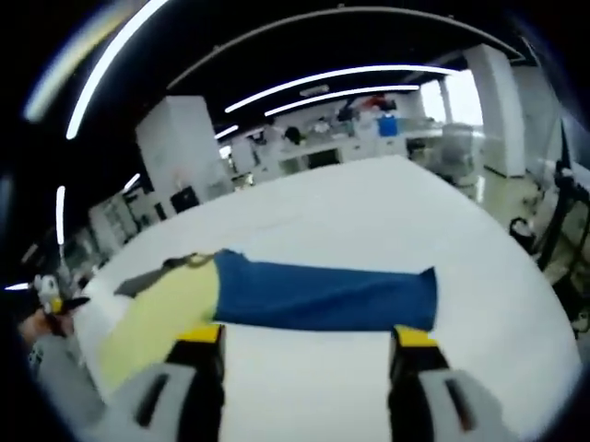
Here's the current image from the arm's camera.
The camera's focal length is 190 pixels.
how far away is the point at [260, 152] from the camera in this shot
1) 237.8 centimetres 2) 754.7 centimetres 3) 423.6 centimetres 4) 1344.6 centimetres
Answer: 1)
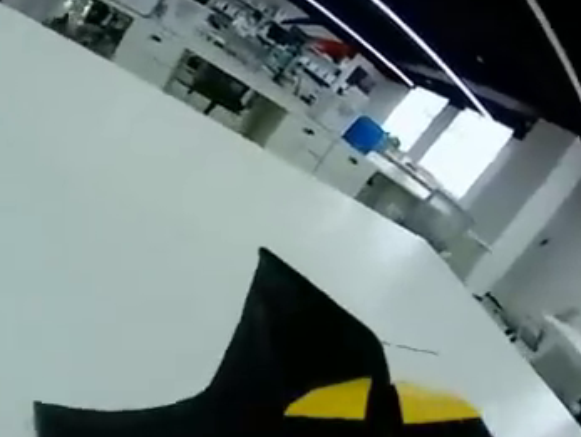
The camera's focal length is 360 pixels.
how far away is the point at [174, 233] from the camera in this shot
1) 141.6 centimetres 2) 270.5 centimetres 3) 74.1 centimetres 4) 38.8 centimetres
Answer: 4)
